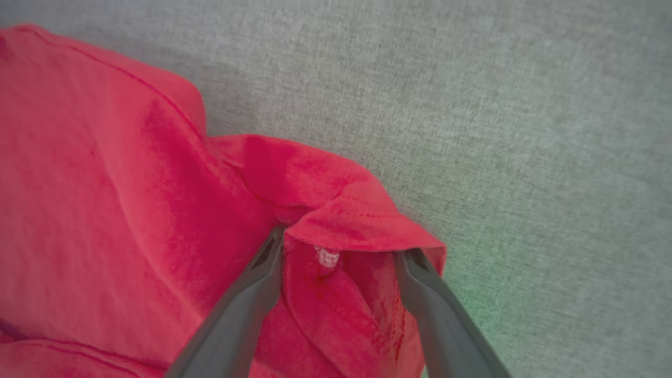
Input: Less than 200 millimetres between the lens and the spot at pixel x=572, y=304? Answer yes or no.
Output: yes
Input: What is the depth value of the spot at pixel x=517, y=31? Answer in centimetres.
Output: 9.0 centimetres
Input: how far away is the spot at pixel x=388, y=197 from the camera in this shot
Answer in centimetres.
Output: 9.1 centimetres
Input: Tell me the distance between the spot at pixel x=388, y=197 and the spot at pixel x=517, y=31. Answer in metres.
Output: 0.076 metres
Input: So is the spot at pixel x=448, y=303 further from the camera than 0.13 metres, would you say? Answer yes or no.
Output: no
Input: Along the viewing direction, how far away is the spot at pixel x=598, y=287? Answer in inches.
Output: 3.6 inches
